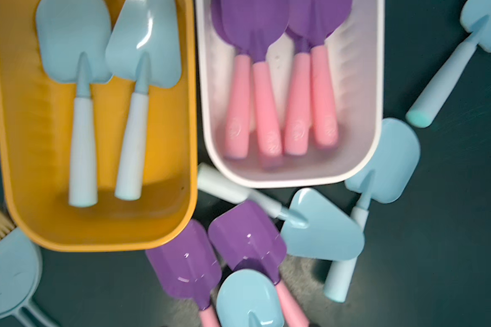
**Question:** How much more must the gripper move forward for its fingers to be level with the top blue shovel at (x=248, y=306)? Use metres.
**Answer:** 0.160 m

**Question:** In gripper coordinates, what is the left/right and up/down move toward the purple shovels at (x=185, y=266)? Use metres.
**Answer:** left 0.060 m; down 0.151 m

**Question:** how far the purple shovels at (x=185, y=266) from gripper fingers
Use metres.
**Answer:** 0.234 m

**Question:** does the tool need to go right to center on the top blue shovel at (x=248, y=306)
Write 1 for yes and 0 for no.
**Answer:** 1

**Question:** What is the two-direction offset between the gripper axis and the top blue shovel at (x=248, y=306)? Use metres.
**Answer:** right 0.010 m; down 0.202 m

